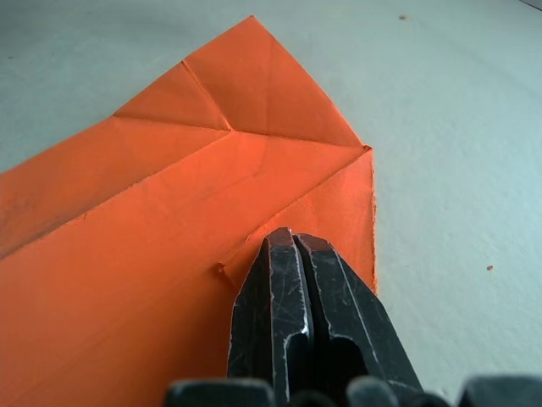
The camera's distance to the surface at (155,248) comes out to 10.4 cm.
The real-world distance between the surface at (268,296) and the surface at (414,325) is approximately 5.5 cm.
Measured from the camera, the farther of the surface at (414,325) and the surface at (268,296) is the surface at (414,325).
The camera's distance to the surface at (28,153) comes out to 13.3 cm.
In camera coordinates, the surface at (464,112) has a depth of 13.6 cm.
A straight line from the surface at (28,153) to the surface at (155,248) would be 7.6 cm long.
